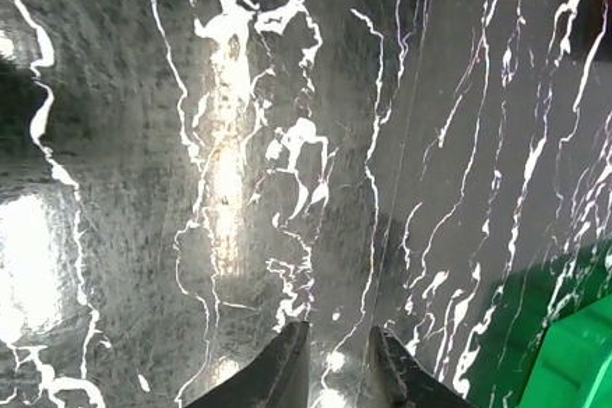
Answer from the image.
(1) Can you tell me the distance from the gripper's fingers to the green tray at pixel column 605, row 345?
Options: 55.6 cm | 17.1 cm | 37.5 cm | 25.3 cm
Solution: 37.5 cm
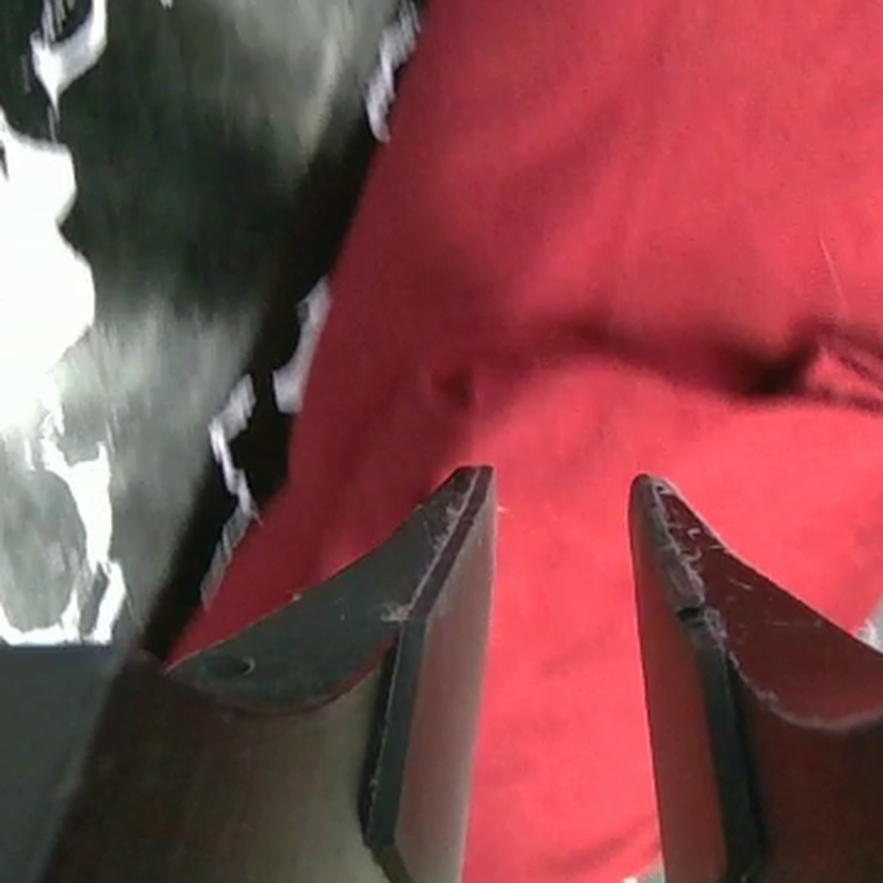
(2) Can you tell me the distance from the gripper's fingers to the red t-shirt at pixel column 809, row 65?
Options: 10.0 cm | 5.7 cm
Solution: 10.0 cm
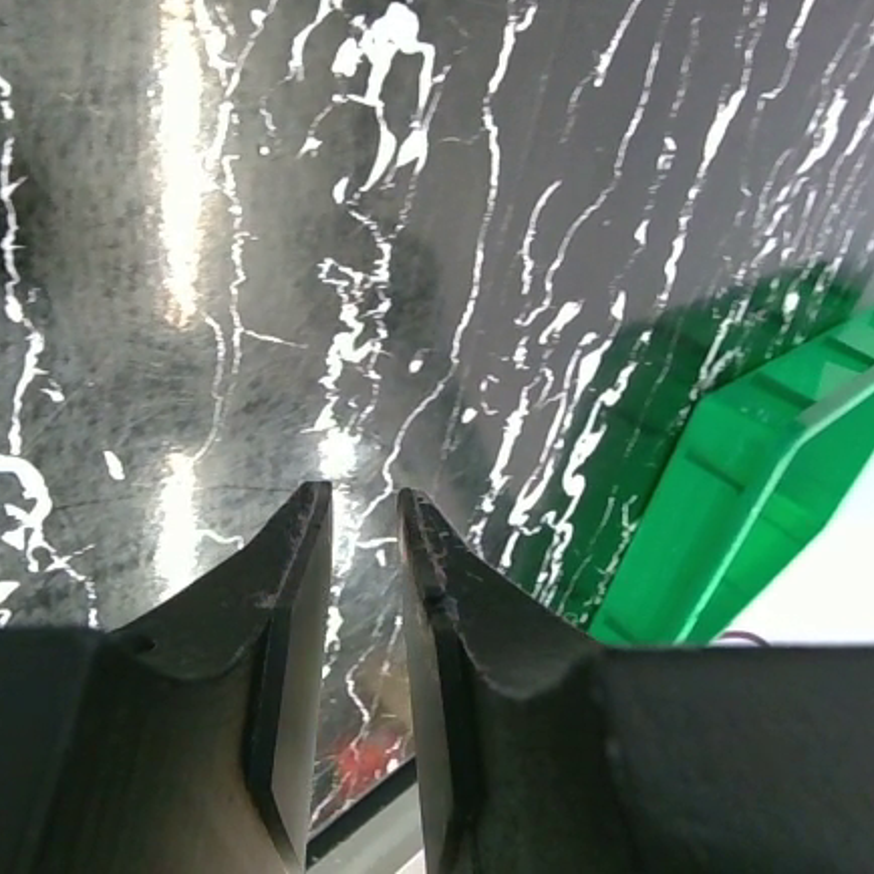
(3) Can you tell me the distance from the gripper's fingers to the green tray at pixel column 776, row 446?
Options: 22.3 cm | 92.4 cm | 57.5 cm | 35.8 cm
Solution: 35.8 cm
